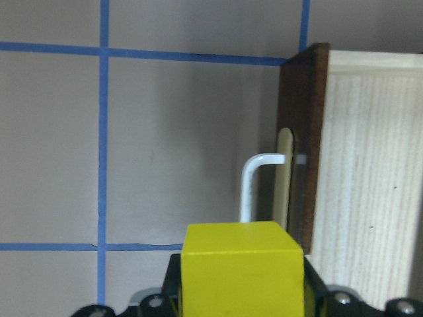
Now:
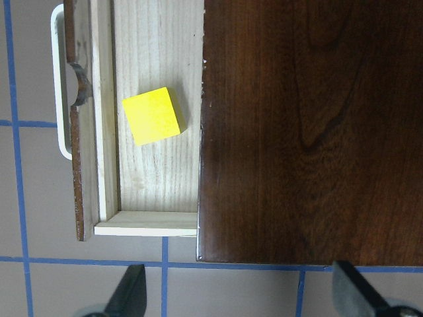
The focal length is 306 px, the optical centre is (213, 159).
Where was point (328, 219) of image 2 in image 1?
out of view
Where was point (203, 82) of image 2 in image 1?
out of view
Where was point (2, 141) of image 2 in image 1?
[84, 269]
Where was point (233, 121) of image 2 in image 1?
out of view
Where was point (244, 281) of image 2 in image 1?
out of view
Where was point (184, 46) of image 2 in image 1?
[382, 191]
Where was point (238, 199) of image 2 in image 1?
out of view
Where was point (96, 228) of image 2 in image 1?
out of view
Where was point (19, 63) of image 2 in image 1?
[114, 175]
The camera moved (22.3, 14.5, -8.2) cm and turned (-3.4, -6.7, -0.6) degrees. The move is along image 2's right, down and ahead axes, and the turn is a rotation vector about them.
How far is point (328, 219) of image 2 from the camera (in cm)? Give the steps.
Match in image 1: out of view, so can't triangulate
Depth by eye ≈ 29.6 cm
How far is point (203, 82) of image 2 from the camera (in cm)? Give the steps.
Match in image 1: out of view, so can't triangulate
Depth by eye ≈ 27.1 cm
